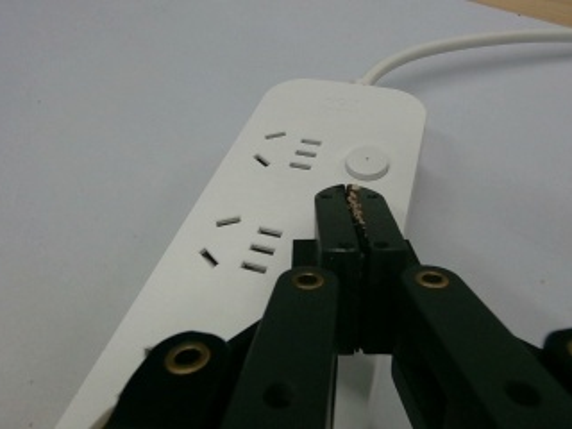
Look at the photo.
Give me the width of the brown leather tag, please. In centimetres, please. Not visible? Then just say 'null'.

null

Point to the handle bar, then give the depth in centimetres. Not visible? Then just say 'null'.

null

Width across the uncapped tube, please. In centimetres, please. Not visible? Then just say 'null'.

null

